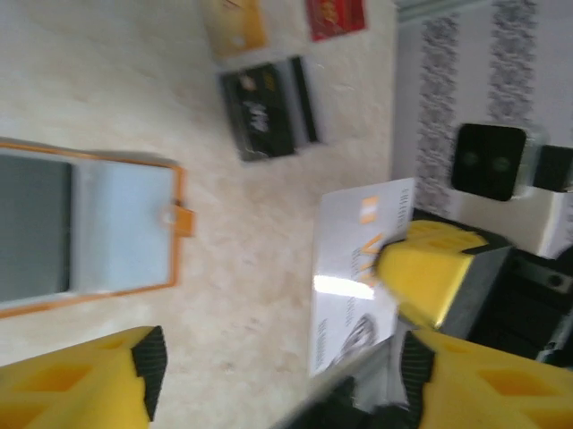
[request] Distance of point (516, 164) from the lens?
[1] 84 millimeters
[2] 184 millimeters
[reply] 2
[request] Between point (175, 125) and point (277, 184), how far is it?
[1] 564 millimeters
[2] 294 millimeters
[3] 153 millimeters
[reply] 3
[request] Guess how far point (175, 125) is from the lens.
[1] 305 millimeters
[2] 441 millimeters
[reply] 1
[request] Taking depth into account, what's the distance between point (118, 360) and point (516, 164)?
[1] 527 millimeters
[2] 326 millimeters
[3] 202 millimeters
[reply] 3
